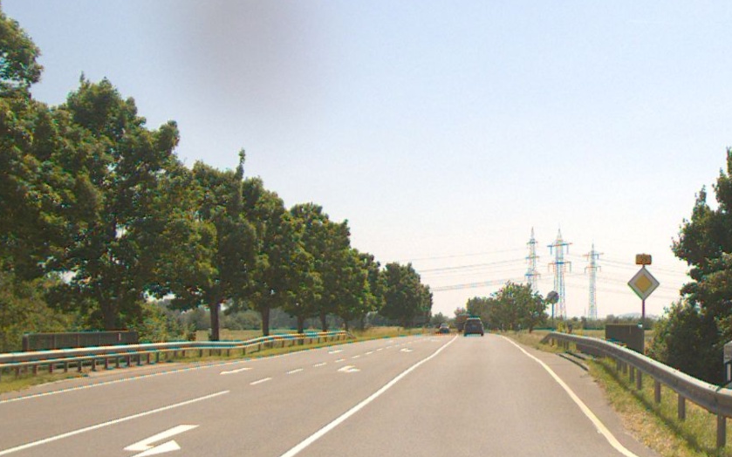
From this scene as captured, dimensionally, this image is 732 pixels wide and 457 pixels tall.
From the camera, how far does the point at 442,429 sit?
1975 cm

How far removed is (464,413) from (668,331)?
3649cm

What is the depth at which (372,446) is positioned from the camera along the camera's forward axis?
57.0 feet

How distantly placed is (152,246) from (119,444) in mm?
33674

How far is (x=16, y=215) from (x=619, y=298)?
15528 millimetres

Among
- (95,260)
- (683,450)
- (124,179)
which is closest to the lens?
(683,450)

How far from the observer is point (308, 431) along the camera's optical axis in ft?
64.0

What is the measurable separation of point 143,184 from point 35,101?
15388mm

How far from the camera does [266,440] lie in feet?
59.3

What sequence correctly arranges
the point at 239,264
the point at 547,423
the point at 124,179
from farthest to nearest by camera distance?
the point at 239,264 > the point at 124,179 > the point at 547,423

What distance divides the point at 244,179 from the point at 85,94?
18.4 metres

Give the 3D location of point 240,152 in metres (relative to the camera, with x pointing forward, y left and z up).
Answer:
(69.63, 6.03, 3.52)

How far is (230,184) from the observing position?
230 feet

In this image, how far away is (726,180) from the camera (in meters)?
54.0

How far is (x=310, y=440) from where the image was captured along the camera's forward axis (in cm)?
1790

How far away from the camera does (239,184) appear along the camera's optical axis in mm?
68746

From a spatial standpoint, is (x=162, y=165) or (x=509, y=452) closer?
(x=509, y=452)

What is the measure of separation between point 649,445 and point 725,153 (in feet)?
132

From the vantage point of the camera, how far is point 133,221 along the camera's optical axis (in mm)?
51870

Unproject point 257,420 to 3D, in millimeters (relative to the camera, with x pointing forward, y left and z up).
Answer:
(21131, 1609, -2742)

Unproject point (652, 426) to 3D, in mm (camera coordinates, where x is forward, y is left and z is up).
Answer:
(19545, -4039, -2661)

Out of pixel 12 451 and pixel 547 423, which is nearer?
pixel 12 451

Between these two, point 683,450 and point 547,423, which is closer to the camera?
point 683,450
